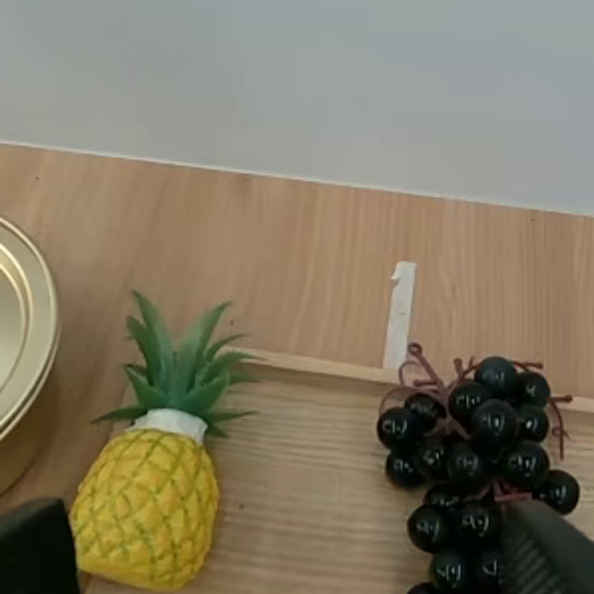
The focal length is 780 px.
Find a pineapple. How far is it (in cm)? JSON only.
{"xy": [142, 515], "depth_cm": 30.6}
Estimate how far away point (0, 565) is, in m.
0.096
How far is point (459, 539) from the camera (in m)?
0.327
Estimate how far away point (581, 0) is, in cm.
37.9
